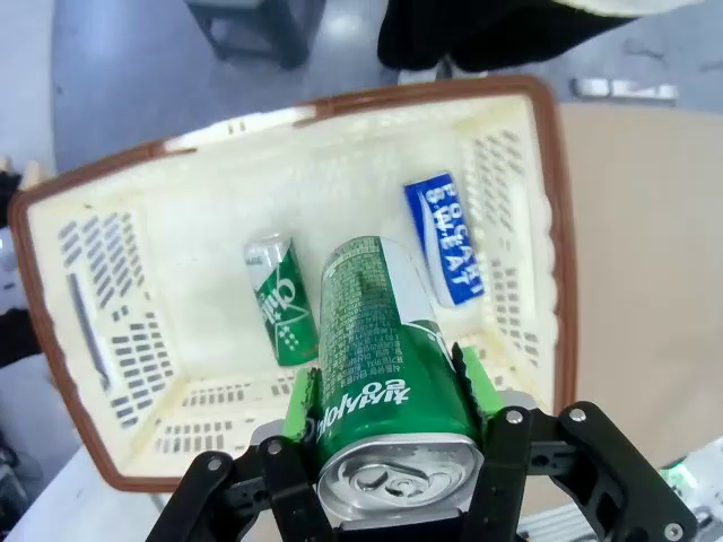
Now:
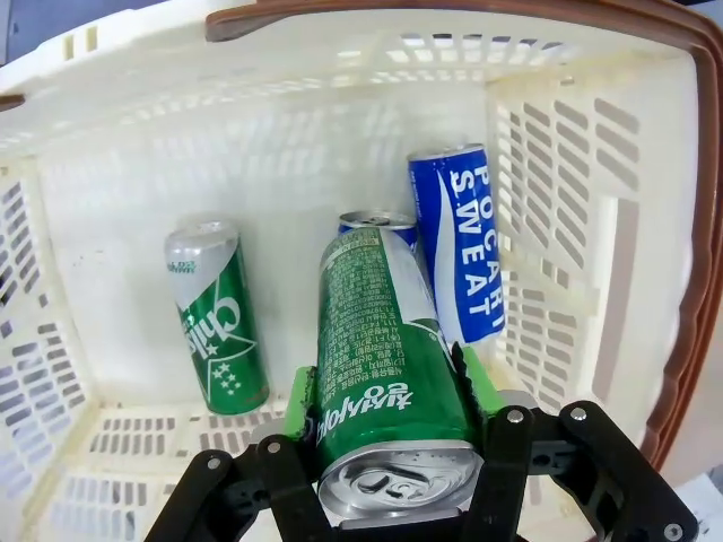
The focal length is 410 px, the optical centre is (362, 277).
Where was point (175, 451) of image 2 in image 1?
[253, 397]
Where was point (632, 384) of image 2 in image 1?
[539, 295]
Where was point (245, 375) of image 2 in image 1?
[302, 334]
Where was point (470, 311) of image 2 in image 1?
[453, 281]
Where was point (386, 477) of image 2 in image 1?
moved
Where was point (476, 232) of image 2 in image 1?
[449, 227]
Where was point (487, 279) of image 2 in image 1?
[463, 259]
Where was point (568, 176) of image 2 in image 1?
[498, 181]
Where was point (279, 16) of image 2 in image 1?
[324, 121]
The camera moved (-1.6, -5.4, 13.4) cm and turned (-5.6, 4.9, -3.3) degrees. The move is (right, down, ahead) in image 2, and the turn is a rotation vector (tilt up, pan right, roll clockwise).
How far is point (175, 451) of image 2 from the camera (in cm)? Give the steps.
Match in image 1: (253, 397)
Lens distortion: too large to triangulate
Depth ≈ 27.2 cm
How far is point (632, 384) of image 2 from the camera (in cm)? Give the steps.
Match in image 1: (539, 295)
Lens distortion: too large to triangulate
Depth ≈ 14.7 cm
